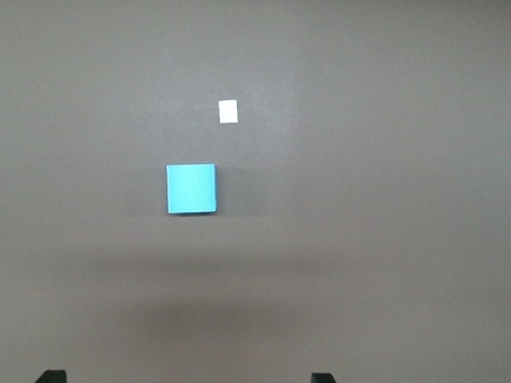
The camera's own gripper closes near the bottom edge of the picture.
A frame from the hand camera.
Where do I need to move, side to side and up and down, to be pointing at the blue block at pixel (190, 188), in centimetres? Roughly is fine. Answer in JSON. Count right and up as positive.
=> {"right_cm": -2, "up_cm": 8}
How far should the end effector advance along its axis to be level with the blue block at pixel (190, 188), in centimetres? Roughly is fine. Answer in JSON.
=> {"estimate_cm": 37}
